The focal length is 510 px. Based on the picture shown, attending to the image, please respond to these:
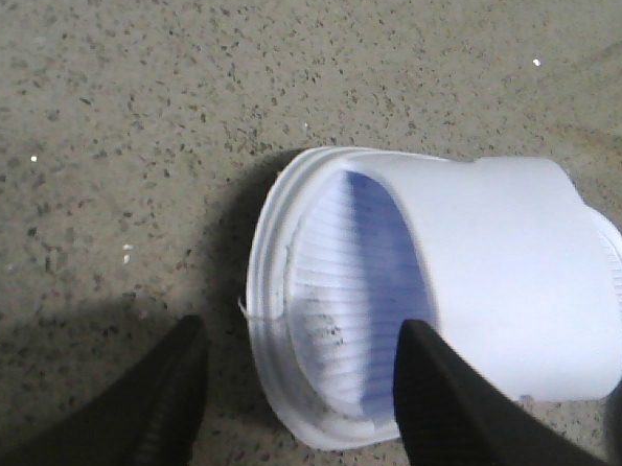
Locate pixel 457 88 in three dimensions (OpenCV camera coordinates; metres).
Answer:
(0.077, -0.076, 0.269)

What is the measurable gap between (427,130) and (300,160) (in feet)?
0.330

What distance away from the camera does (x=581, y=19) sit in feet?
1.338

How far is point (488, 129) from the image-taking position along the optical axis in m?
0.278

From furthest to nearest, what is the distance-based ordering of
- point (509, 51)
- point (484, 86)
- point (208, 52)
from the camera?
point (509, 51)
point (484, 86)
point (208, 52)

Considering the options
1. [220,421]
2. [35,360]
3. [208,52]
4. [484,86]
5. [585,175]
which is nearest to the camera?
[35,360]

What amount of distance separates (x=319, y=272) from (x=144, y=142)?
65 mm

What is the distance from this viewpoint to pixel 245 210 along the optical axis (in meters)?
0.170

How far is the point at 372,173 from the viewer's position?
0.545 feet

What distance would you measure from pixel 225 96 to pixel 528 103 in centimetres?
21.6

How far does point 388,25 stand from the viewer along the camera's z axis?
0.801 feet

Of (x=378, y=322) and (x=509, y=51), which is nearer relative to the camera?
(x=378, y=322)

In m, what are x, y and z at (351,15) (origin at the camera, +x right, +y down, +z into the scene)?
(0.018, -0.098, 0.229)

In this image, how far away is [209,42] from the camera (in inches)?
6.96

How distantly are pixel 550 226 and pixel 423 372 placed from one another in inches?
4.16

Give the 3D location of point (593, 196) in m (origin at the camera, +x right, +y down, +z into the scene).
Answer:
(0.183, -0.024, 0.339)

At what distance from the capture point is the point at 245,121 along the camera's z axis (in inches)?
7.00

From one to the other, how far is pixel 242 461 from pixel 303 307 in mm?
47

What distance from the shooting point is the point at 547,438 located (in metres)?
0.074

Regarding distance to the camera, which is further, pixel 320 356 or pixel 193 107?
pixel 193 107

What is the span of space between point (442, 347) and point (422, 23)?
211mm

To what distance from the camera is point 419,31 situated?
26.0 cm

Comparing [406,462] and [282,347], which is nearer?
[282,347]
